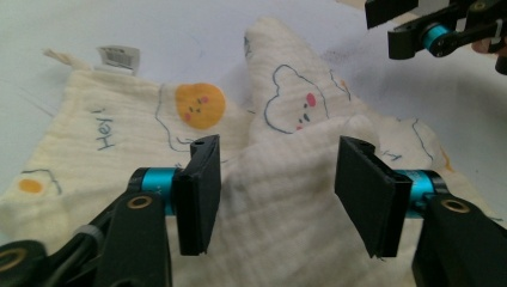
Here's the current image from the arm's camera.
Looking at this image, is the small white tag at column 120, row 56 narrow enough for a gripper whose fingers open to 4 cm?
Yep
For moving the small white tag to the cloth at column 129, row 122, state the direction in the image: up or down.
Down
